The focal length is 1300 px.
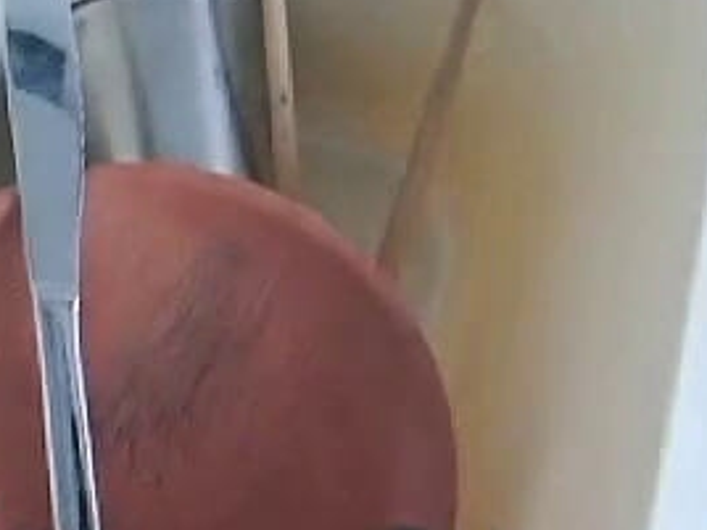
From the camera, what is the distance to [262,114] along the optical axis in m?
0.35

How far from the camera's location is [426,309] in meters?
0.41

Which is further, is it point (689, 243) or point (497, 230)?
point (497, 230)

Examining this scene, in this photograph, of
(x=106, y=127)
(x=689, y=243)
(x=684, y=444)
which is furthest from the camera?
(x=684, y=444)

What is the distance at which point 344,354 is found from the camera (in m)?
0.30

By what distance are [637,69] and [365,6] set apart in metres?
0.09

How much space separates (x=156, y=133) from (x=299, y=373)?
83 mm

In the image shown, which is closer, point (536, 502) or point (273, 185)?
point (536, 502)

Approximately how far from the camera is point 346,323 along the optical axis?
0.988ft

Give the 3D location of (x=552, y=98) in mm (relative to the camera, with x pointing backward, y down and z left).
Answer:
(-342, -43, -51)

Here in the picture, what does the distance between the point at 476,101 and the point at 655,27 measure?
75 millimetres

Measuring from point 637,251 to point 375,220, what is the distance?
136 millimetres

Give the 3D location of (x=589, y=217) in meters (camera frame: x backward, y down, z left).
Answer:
(-0.317, -0.011, -0.056)

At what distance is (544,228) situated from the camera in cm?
34.4

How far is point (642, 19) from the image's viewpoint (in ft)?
1.03

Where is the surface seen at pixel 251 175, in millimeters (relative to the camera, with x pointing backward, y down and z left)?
(-347, -24, 27)

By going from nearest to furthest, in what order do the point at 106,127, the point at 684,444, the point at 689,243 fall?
the point at 689,243
the point at 106,127
the point at 684,444

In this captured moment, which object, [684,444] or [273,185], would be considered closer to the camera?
[273,185]

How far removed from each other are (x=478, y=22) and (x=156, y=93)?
90mm

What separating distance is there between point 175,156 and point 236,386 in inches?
2.87

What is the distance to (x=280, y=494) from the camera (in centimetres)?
29.6

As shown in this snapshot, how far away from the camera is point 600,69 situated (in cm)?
32.6

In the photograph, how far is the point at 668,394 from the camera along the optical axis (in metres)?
0.27
